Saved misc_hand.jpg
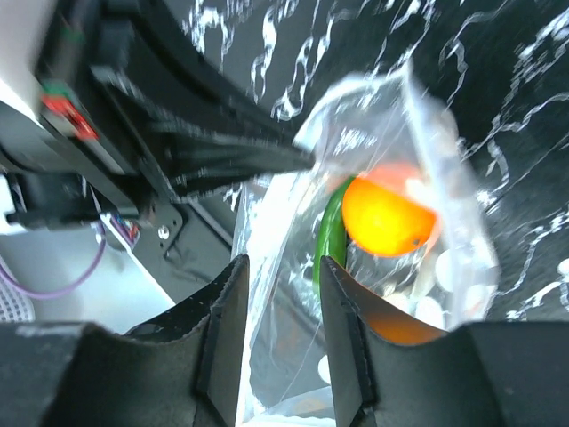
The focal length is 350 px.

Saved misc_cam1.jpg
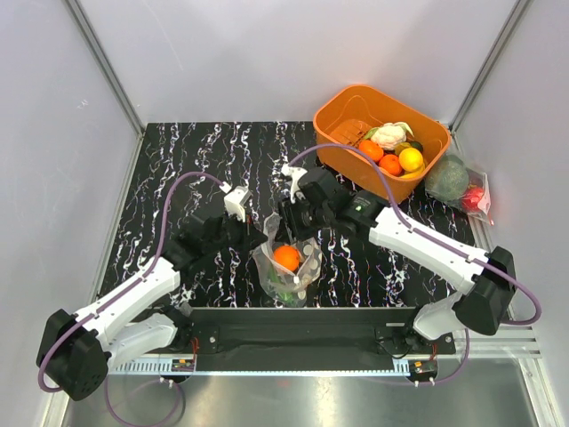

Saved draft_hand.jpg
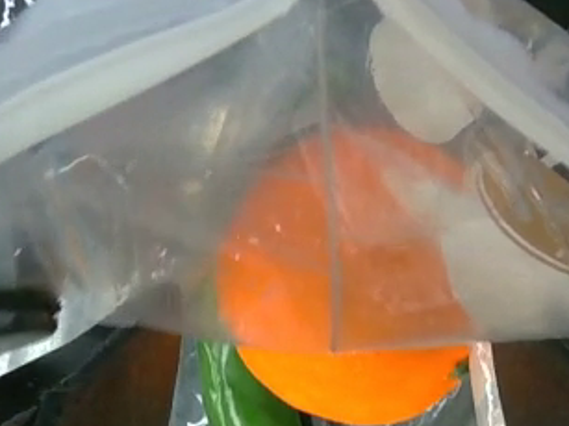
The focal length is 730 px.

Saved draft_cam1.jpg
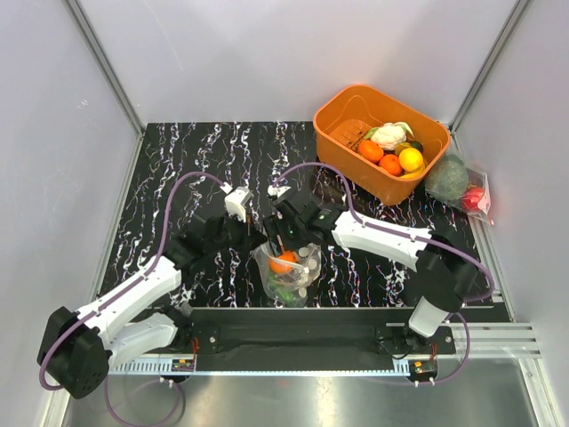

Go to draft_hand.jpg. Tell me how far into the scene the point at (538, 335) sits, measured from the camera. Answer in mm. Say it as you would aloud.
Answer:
one hundred fifteen millimetres
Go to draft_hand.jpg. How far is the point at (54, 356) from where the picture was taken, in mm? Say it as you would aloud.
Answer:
one hundred eight millimetres
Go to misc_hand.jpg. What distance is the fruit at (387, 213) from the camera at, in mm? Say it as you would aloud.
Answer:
two hundred fifty-nine millimetres
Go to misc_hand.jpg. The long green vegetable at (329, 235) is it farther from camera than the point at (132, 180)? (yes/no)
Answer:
yes
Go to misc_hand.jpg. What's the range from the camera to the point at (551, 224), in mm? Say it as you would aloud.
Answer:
two hundred seventy-one millimetres
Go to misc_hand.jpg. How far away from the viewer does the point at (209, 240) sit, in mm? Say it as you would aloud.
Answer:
four hundred twenty-six millimetres
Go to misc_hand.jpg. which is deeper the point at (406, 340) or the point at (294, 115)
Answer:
the point at (294, 115)
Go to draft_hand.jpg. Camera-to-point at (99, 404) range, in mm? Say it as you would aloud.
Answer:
one hundred three millimetres
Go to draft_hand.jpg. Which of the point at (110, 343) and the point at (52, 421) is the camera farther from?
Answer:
the point at (110, 343)
